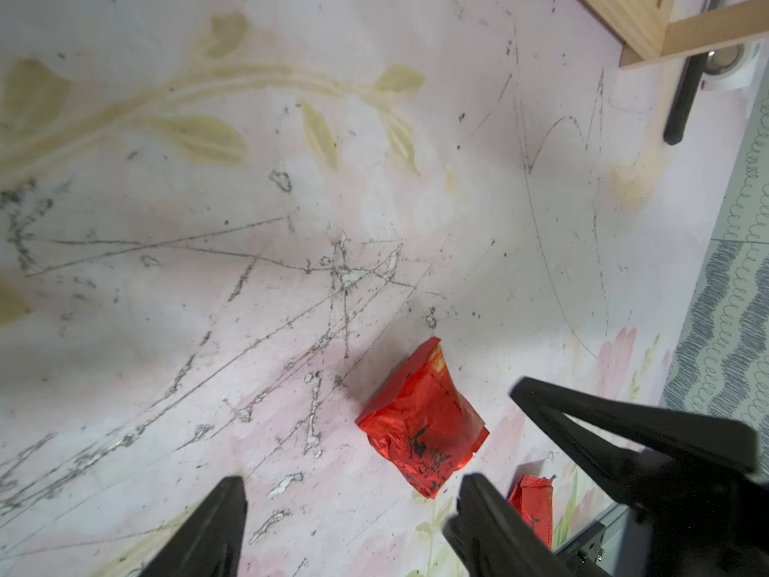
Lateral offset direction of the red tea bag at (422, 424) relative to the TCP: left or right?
right

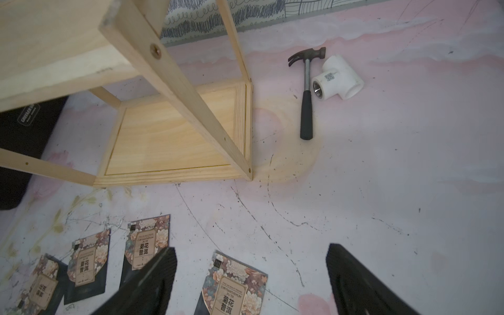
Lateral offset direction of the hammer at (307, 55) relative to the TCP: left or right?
right

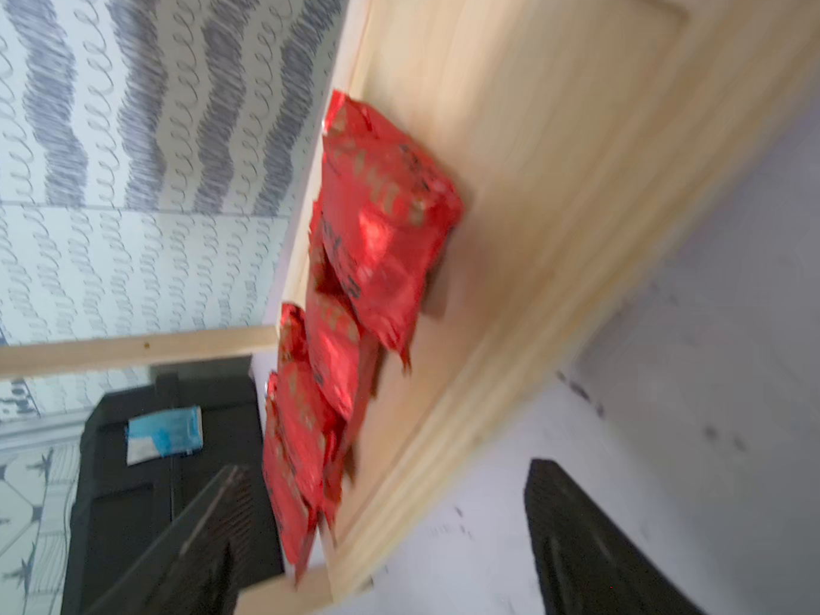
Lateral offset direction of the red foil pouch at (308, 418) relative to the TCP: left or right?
left

